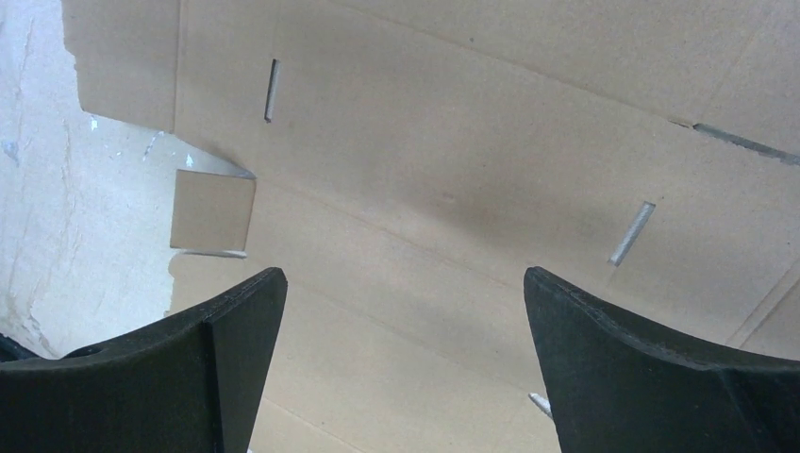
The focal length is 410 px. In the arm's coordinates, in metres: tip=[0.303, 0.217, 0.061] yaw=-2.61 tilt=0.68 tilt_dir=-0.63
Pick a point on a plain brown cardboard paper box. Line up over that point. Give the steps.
Plain brown cardboard paper box: at (451, 170)
Where the gripper would land: (437, 236)
Error right in the picture ≈ 0.006 m
Error up in the picture ≈ 0.032 m
Picture right, in the arm's axes = (cos(yaw), sin(yaw)) = (cos(-2.61), sin(-2.61)) = (-0.862, -0.507)
Picture up, in the arm's axes = (-sin(yaw), cos(yaw)) = (0.507, -0.862)
Move = error right · picture right + error up · picture up = 0.006 · (-0.862, -0.507) + 0.032 · (0.507, -0.862) = (0.011, -0.031) m
New position = tip + move = (0.303, 0.217) + (0.011, -0.031) = (0.314, 0.186) m
Length of the move = √(0.011² + (-0.031)²) = 0.033 m
Lined up before moving (within 0.02 m)? 0.033 ≥ 0.02, so no
